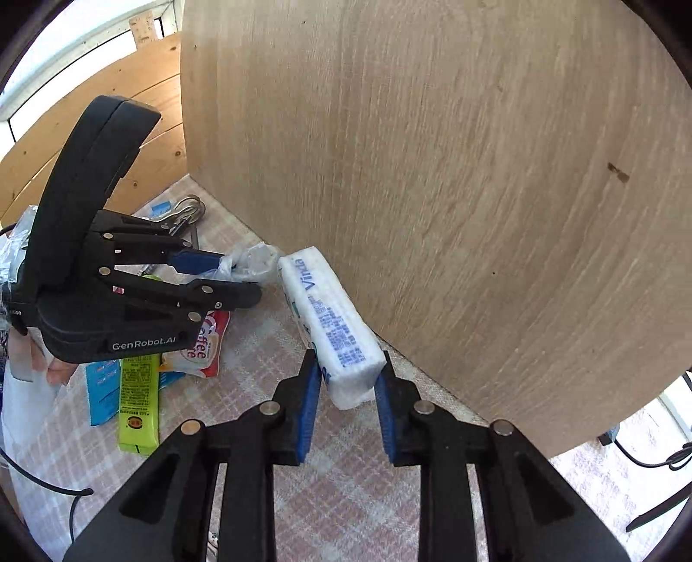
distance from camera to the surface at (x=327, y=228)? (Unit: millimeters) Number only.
156
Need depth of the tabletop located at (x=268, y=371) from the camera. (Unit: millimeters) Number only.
160
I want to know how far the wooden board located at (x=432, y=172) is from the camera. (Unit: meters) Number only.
0.092
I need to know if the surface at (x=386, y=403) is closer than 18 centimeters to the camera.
Yes.
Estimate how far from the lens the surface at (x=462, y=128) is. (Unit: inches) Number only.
2.9
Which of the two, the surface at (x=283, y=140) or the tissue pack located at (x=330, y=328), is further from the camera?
surface at (x=283, y=140)
